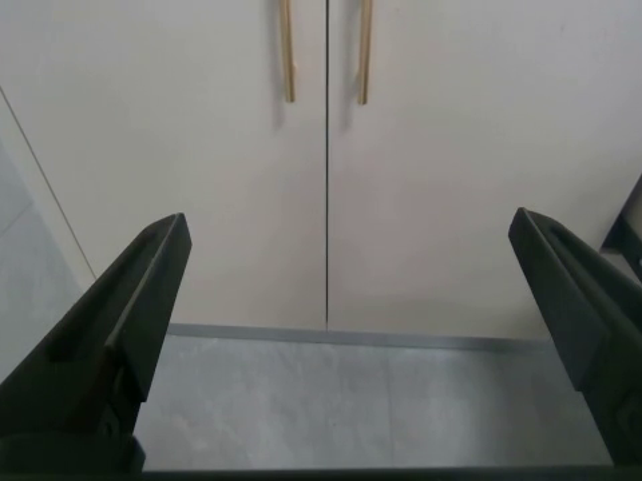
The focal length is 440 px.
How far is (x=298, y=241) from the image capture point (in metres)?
0.638

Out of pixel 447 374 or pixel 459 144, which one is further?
pixel 447 374

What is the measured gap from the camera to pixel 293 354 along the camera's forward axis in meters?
0.872

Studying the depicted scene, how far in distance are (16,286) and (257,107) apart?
16.97 inches

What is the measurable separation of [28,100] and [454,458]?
815mm

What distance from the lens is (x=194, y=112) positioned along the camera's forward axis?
20.18 inches

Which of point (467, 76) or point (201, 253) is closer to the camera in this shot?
point (467, 76)

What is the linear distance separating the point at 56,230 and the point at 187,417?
1.295ft

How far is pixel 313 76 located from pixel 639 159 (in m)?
0.403

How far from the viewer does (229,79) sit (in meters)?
0.483

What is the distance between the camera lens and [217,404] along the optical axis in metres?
0.795

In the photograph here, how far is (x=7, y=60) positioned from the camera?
0.488 m

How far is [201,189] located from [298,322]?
31.1 centimetres

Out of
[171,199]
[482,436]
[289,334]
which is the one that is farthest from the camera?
[289,334]

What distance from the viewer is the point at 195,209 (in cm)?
61.1

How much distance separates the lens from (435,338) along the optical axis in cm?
86.0

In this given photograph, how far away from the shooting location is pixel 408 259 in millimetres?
651

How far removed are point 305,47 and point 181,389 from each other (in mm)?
657

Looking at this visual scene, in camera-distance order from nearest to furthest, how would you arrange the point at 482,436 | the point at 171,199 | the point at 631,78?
the point at 631,78 < the point at 171,199 < the point at 482,436

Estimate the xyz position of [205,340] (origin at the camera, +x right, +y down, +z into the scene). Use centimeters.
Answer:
(-24.4, 20.9, 89.8)

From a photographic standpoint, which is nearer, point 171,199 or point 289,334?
point 171,199

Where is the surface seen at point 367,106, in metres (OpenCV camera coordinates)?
(0.051, -0.152, 0.493)

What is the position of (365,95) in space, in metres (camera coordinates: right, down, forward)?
(0.046, -0.151, 0.452)
